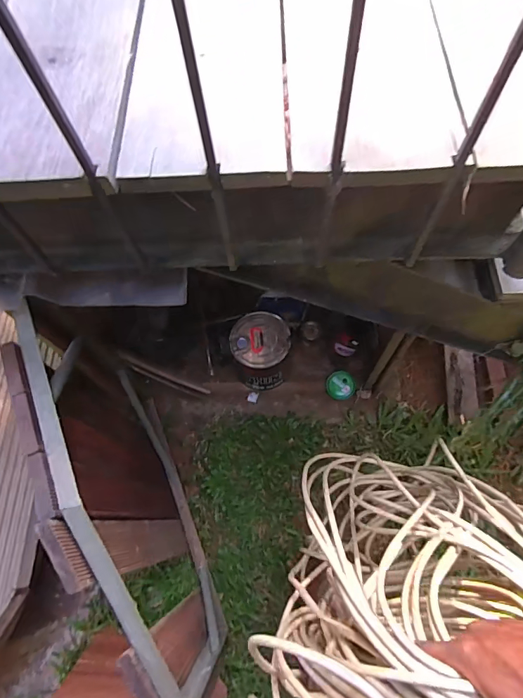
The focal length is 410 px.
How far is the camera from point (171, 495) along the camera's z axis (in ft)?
3.866

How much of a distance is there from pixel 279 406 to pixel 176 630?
703 mm

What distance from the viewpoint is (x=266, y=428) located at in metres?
1.310

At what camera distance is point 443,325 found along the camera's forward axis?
0.832 m

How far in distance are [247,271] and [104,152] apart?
260 mm

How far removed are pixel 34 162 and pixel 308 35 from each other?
13.11 inches

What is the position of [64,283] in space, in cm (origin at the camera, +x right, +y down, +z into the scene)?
(-29.0, -9.6, 59.8)

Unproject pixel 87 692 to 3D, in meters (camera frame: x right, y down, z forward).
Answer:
(-0.418, 0.823, 0.975)

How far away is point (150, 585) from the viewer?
1195mm

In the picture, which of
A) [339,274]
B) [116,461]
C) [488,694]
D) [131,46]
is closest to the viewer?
[488,694]

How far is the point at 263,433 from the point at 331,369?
0.315 meters

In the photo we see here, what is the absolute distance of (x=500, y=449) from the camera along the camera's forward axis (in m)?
1.255

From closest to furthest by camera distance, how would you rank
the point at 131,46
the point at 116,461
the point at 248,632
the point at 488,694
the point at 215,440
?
the point at 488,694 → the point at 131,46 → the point at 116,461 → the point at 248,632 → the point at 215,440

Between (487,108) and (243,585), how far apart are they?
121.1 centimetres

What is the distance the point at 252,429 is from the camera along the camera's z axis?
1.311 m

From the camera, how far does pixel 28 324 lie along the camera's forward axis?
637 mm

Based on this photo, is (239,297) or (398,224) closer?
(398,224)

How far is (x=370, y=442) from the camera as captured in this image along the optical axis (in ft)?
4.162

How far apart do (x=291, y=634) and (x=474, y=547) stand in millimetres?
288

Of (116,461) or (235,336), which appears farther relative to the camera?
(235,336)

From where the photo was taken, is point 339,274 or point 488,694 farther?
point 339,274

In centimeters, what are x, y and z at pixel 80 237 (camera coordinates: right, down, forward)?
(-24.9, -15.3, 55.7)

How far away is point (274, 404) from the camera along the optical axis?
53.01 inches
